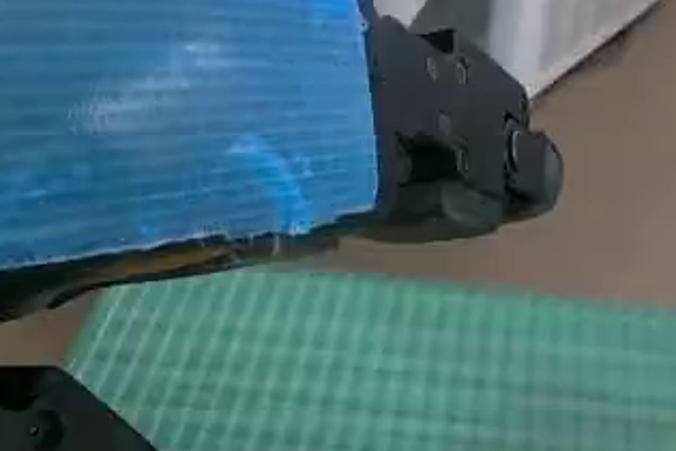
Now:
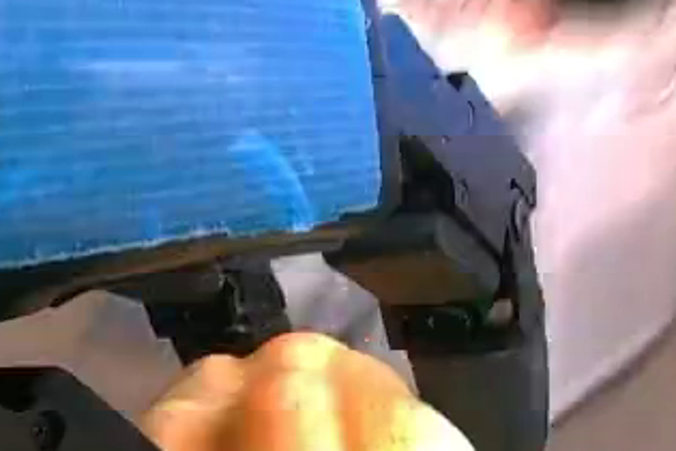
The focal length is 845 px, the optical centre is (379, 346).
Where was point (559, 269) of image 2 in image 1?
out of view
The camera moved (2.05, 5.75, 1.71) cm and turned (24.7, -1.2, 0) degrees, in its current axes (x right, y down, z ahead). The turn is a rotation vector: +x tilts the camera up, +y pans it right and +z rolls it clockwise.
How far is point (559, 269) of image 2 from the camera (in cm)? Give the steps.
Same point in image 1: out of view, so can't triangulate
Estimated depth ≈ 128.7 cm
